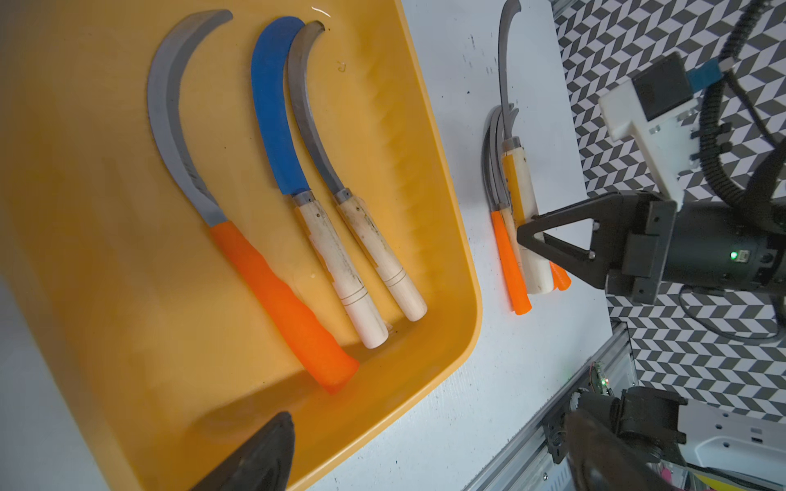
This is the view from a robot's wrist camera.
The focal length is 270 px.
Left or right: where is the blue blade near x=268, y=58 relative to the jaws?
left

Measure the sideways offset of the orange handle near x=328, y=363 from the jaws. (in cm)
6.2 to the left

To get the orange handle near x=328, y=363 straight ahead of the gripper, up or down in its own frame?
down

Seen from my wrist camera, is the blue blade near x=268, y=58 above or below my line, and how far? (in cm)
12.2 up

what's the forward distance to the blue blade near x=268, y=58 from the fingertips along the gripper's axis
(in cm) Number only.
20.3

